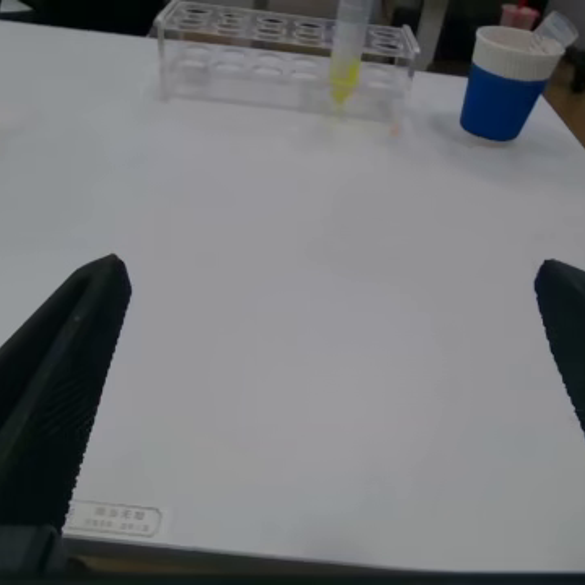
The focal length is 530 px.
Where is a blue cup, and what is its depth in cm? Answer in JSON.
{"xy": [515, 56], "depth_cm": 44.3}
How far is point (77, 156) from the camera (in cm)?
42.2
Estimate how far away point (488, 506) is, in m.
0.241
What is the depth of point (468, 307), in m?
0.337
